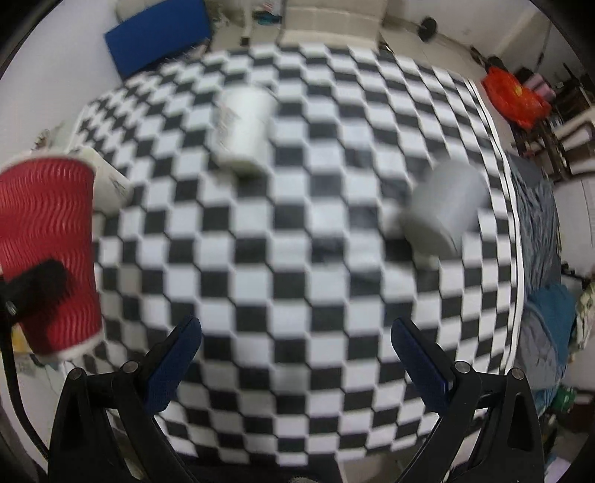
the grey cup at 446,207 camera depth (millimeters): 186
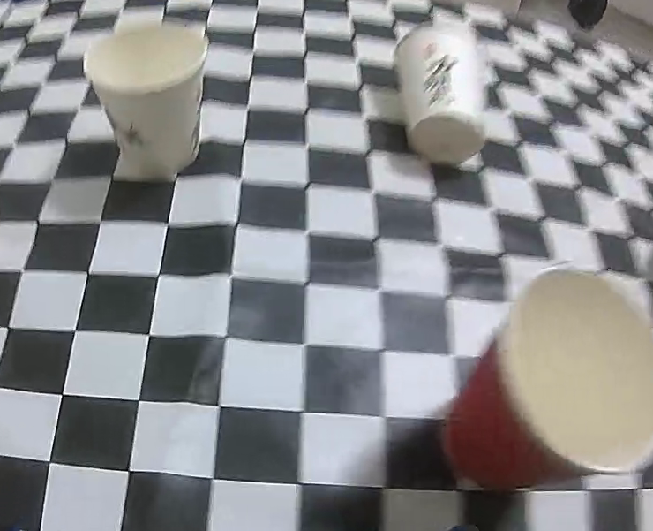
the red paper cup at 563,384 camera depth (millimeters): 196
